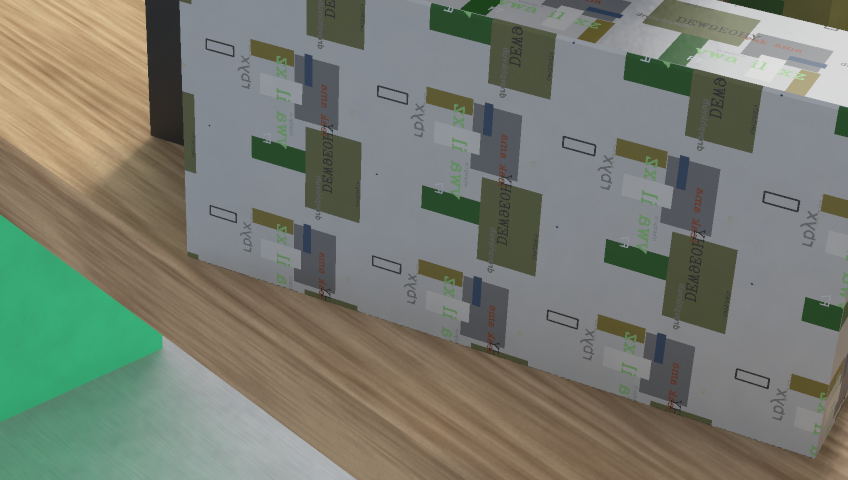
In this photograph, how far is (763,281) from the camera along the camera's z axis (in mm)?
450

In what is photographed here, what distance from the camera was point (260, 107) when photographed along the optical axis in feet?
1.625

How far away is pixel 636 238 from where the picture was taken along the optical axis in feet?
1.511

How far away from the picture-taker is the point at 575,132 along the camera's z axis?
17.89 inches

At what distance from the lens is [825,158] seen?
1.401 feet

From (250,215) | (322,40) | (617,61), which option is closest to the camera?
(617,61)

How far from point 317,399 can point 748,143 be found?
0.136 meters

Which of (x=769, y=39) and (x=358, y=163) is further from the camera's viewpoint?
(x=358, y=163)

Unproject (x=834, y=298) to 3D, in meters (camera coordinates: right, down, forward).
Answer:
(0.095, 0.014, 0.443)

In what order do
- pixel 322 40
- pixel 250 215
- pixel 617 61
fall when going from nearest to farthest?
1. pixel 617 61
2. pixel 322 40
3. pixel 250 215

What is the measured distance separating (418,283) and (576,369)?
1.86 inches

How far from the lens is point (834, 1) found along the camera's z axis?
0.636 meters

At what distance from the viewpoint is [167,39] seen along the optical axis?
56.9 centimetres

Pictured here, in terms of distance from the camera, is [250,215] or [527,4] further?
[250,215]

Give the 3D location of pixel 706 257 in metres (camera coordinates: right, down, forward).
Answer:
(0.067, 0.004, 0.454)

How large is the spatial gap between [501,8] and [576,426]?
0.106 metres

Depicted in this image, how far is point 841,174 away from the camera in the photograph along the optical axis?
42.7 centimetres

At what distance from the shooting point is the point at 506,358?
497mm

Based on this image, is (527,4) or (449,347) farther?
(449,347)

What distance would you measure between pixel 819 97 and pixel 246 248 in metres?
0.171

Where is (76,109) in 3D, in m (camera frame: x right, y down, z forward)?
(-0.110, -0.041, 0.604)

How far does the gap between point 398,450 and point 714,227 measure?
0.098m

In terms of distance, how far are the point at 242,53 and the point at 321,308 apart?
74 mm
